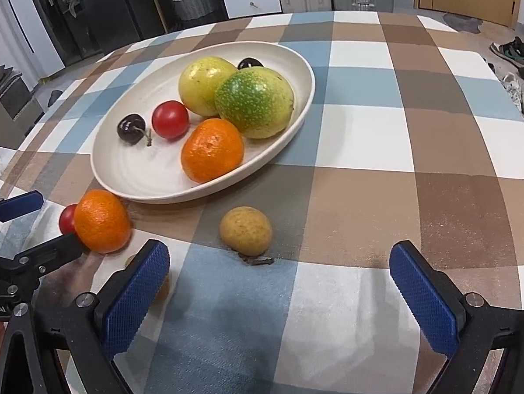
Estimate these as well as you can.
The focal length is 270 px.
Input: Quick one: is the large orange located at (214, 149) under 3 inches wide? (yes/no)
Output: yes
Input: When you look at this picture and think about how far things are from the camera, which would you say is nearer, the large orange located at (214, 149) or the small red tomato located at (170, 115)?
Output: the large orange
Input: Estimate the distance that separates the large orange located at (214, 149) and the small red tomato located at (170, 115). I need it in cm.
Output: about 7 centimetres
